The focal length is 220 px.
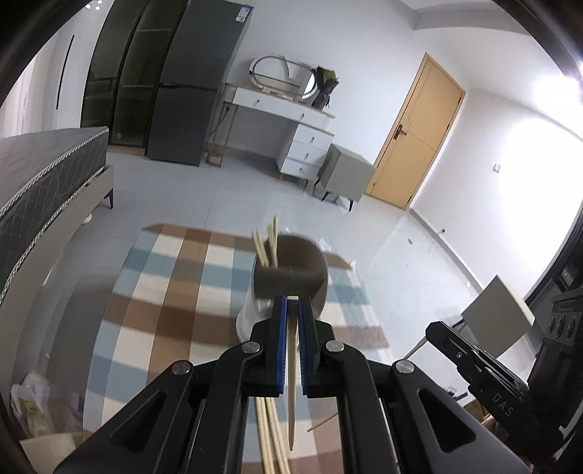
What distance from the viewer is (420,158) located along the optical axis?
2512 millimetres

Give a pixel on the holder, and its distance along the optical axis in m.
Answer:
[292,270], 0.314 m

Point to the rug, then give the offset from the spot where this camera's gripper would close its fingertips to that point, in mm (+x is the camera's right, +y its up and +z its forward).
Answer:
[164,310], offset (-219, -72, 206)

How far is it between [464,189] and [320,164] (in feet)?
6.383

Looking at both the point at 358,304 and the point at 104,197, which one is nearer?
the point at 358,304

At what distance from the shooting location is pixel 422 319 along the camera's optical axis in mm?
1144

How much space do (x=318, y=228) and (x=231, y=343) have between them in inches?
49.53

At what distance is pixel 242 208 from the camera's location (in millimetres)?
1394

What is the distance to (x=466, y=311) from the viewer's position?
3.487 ft

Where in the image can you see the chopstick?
(292,383)

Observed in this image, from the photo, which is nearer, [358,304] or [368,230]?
[358,304]

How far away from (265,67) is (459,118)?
2672 mm

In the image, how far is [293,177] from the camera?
2.178 meters

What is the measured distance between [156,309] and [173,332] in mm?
54

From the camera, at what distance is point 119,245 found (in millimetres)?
780

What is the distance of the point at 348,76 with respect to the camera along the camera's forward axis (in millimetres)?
1718

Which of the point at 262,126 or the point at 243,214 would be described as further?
the point at 262,126

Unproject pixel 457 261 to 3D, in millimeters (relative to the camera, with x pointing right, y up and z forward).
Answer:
(2018, -151, 2181)

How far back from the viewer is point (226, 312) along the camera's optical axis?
38.7 cm

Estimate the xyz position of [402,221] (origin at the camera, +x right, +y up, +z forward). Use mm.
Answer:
(1376, 340, 2517)

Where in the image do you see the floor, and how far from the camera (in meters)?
(383, 248), 1.683 meters

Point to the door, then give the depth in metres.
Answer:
[412, 139], 2.310 metres
